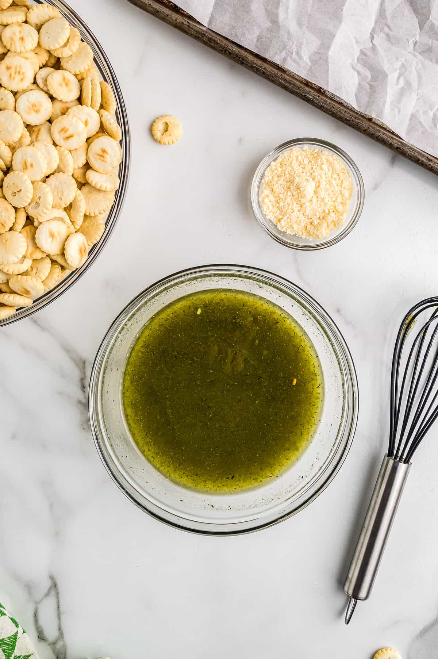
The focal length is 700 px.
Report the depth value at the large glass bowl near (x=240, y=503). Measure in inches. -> 16.7 inches
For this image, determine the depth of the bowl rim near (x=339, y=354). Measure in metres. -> 0.418 metres
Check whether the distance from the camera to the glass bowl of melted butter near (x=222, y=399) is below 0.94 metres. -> yes
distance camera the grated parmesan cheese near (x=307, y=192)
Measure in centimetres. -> 41.1 centimetres
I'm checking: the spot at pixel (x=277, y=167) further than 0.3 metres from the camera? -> yes
